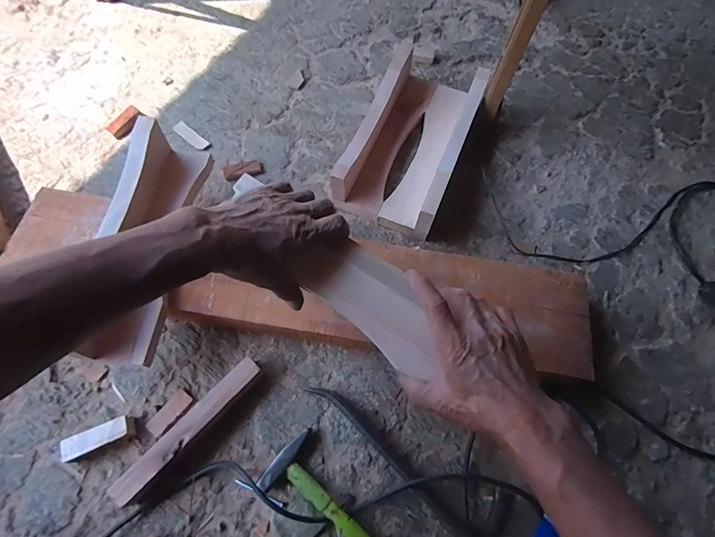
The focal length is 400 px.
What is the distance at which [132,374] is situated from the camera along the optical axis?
566 mm

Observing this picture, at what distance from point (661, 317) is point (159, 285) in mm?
712

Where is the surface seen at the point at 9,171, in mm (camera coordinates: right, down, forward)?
(-610, -170, 693)

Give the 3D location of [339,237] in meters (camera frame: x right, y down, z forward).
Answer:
(-0.019, -0.033, 0.412)

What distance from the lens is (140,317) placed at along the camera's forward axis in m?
0.484

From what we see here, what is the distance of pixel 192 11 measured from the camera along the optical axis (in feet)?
2.854

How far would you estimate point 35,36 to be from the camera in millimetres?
820

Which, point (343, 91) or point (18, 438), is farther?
point (343, 91)

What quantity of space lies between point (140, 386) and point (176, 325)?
3.77 inches

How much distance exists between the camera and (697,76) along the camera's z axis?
83.2cm

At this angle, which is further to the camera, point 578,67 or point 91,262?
point 578,67

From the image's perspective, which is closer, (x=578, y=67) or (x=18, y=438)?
(x=18, y=438)

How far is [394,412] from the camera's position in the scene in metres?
0.551

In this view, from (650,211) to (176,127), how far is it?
869mm

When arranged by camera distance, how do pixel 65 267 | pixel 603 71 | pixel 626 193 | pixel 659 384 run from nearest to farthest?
pixel 65 267, pixel 659 384, pixel 626 193, pixel 603 71

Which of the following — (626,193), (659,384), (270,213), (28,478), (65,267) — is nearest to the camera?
(65,267)

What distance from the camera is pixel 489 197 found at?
27.46 inches

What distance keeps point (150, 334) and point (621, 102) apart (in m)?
0.943

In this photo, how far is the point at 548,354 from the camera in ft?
1.706

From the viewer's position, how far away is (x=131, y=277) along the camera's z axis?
289 millimetres

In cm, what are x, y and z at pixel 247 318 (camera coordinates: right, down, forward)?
(-14.8, 6.7, 53.2)

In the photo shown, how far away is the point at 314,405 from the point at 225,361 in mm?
145

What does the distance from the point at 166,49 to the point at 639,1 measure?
3.501 ft
